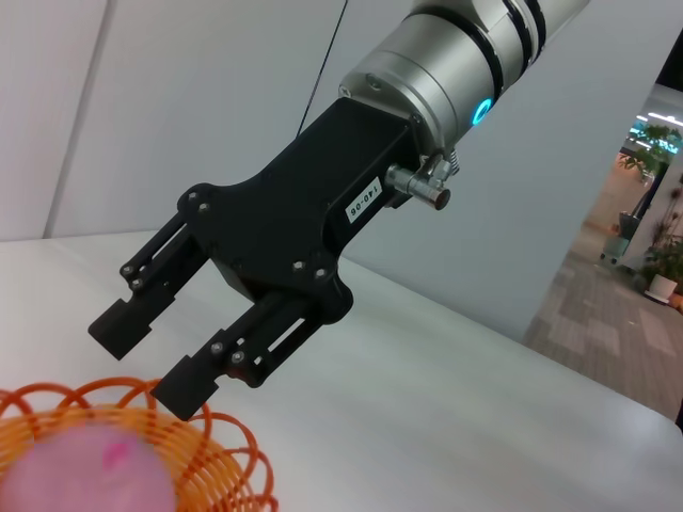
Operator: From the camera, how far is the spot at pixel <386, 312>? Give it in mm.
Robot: Looks like 749 mm.
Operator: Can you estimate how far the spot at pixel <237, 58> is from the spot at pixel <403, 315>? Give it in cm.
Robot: roughly 34.6 cm
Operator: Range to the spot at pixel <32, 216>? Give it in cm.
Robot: Somewhere near 54.2 cm.
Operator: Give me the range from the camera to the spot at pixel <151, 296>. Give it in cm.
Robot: 26.1 cm, roughly.
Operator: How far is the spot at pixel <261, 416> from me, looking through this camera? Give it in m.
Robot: 0.425 m, roughly.
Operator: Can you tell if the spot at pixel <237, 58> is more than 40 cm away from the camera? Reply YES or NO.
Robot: YES.
